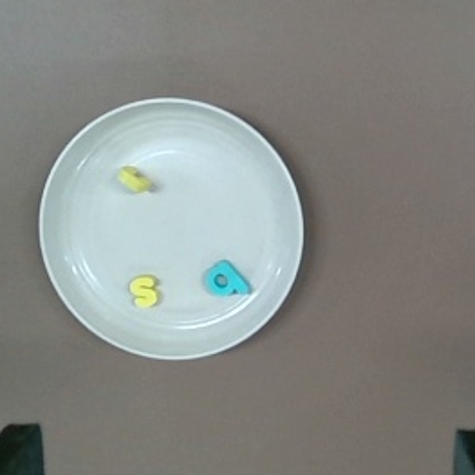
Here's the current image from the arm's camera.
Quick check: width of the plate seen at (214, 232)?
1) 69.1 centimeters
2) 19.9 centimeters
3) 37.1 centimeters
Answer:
2
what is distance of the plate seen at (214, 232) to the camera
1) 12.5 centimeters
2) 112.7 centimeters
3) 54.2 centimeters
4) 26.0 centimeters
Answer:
3
